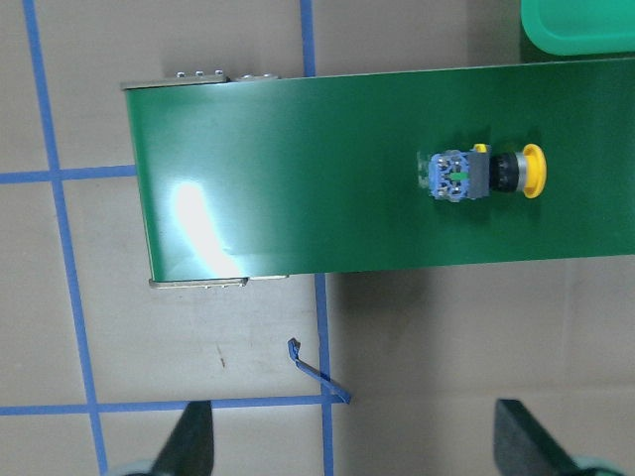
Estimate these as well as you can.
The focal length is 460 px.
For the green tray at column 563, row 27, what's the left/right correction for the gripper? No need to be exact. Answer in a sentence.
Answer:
I'd say 198 mm to the right.
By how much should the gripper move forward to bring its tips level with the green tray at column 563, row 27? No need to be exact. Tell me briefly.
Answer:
Estimated 259 mm.
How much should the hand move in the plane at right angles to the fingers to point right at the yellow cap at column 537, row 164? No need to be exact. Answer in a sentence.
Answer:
138 mm to the right and 93 mm up should do it.
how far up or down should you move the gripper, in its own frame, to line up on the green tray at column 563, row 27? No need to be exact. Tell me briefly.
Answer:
216 mm up in the tool frame.
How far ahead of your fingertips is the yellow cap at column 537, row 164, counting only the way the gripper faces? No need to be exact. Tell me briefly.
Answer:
Still 168 mm.
